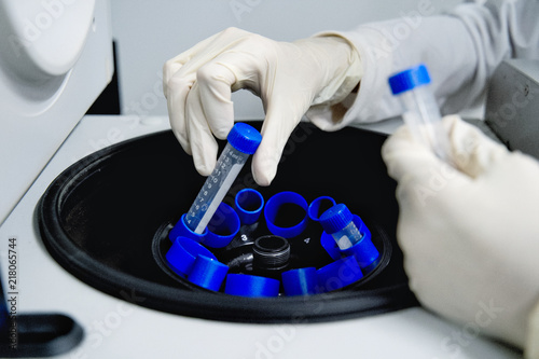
Could you tell me the width of the centrifuge tube at 222,175? Report lengths in millimeters.
16

